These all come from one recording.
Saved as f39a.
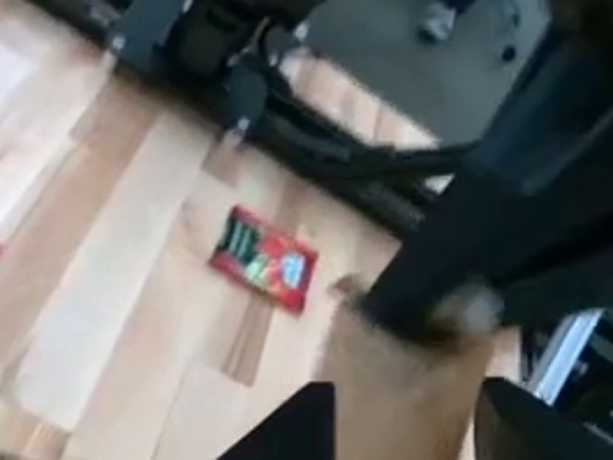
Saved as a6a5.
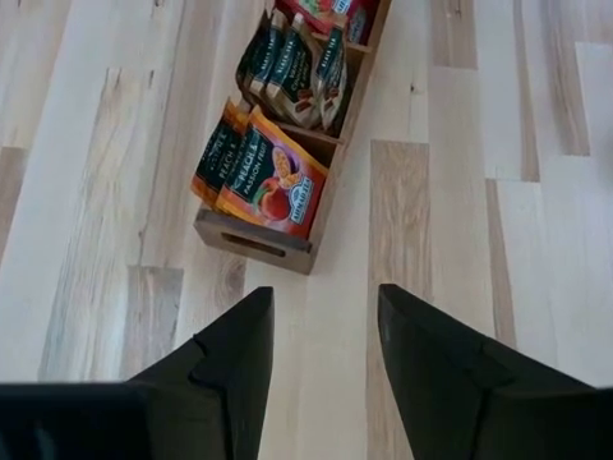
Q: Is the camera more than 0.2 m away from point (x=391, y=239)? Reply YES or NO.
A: YES.
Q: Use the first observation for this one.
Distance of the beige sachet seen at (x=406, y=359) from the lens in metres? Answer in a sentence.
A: It's roughly 0.140 m from the lens.
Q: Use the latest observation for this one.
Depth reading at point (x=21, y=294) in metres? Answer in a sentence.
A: Its depth is about 0.278 m.
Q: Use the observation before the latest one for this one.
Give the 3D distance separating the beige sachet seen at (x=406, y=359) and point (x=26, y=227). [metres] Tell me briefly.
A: Estimated: 0.358 m.
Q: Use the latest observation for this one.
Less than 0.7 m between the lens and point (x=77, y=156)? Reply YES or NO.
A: YES.
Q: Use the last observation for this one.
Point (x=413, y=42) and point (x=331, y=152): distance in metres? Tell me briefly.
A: Roughly 0.154 m.
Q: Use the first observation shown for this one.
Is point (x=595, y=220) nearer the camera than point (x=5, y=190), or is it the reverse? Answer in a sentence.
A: It looks like point (x=595, y=220) is nearer.
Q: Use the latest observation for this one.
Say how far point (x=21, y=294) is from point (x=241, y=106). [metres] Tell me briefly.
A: roughly 0.200 m
